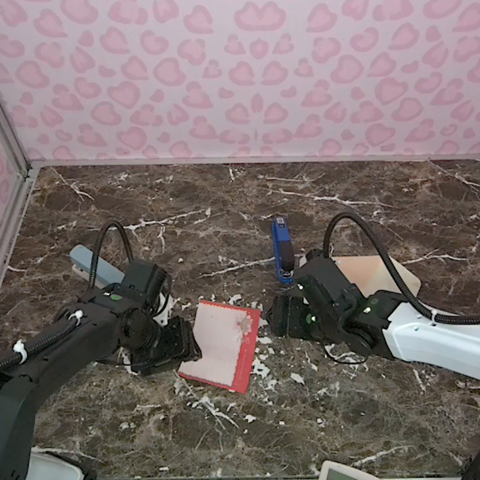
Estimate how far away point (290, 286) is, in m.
1.006
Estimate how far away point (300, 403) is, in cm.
85.7
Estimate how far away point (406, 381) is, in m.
0.879
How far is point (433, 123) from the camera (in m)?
1.196
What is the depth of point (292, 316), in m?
0.785
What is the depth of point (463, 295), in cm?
98.9
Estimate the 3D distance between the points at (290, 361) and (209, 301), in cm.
19.5
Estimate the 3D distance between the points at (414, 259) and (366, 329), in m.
0.471
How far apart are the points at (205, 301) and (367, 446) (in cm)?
38.3
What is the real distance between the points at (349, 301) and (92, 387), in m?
0.493
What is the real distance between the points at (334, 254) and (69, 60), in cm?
70.5
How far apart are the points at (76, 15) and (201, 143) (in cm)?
41.1
